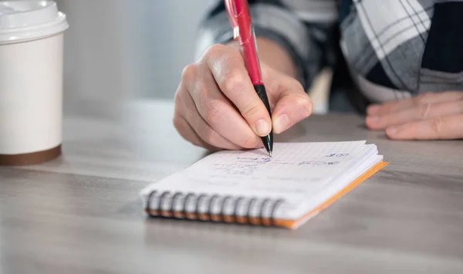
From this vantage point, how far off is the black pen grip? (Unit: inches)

29.0 inches

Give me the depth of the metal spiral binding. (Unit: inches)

24.5 inches

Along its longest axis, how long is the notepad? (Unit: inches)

6.1 inches

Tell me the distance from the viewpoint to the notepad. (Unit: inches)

25.3 inches

